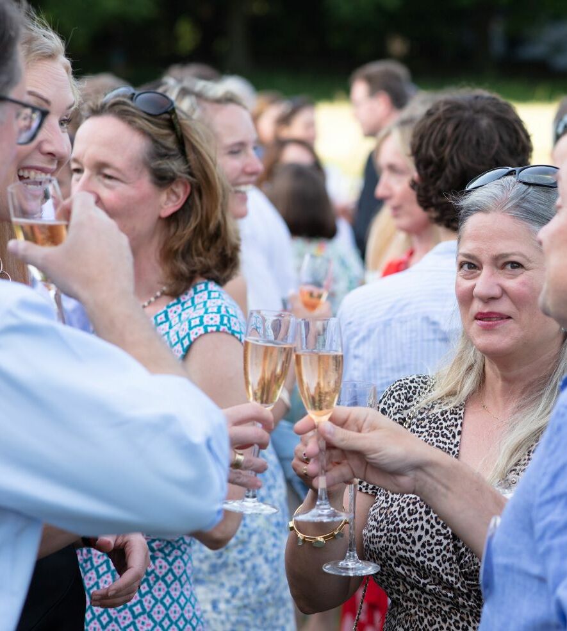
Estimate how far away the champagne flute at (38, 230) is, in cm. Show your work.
Endpoints: (36, 178), (63, 323)
Physical size ≈ 28.4 cm
Apparent size = √((63 − 36)² + (323 − 178)²) = 147 px
Focal length ≈ 910 px
Depth = focal length × physical size / apparent size = 910 × 28.4 / 147 = 175.8 cm
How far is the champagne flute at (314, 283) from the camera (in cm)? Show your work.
Endpoints: (316, 254), (311, 313)
Physical size ≈ 29.0 cm
Apparent size = √((316 − 311)² + (313 − 254)²) = 59 px
Depth = focal length × physical size / apparent size = 910 × 29.0 / 59 = 447.3 cm
